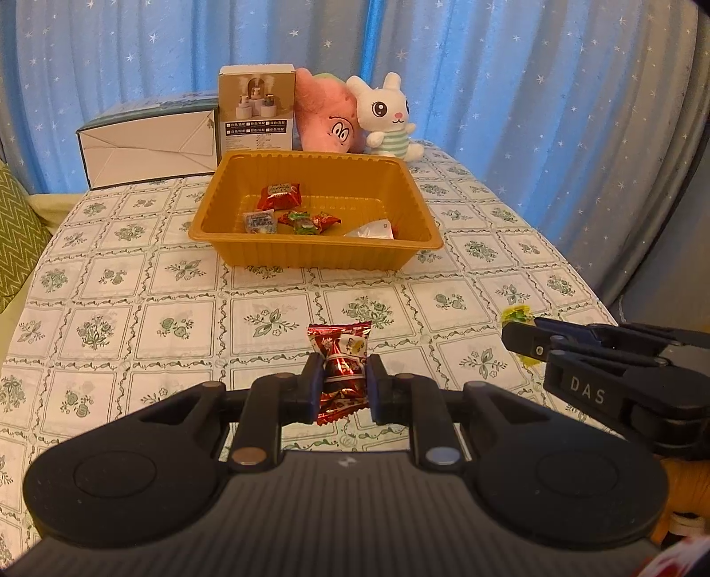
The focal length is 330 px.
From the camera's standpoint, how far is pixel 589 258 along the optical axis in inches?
40.00

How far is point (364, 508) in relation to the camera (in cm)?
4.6

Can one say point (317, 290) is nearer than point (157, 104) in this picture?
Yes

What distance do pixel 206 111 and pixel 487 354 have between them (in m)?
0.545

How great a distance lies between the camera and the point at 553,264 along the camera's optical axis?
0.457 meters

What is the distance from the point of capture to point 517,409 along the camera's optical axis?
76 millimetres

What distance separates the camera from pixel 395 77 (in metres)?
0.567

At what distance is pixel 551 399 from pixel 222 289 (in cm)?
37.7

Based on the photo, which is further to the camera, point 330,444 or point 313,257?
point 313,257

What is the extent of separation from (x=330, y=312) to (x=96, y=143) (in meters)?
0.518

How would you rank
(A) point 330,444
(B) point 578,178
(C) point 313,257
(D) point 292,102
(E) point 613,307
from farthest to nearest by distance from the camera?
(E) point 613,307
(B) point 578,178
(D) point 292,102
(C) point 313,257
(A) point 330,444

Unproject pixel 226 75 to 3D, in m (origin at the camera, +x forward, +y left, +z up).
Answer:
(0.452, 0.201, 0.344)

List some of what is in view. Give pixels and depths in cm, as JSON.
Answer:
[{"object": "orange tray", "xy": [310, 255], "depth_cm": 36.1}, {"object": "red-wrapped candy", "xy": [341, 363], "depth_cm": 14.8}, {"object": "tablecloth", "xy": [133, 319], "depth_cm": 30.1}]

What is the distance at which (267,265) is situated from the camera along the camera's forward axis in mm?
376

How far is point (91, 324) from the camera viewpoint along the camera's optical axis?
11.21 inches

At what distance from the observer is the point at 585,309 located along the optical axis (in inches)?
15.20

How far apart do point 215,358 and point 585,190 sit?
1.233 m

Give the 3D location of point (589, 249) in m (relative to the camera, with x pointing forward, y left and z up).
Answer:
(1.005, -0.926, 0.118)
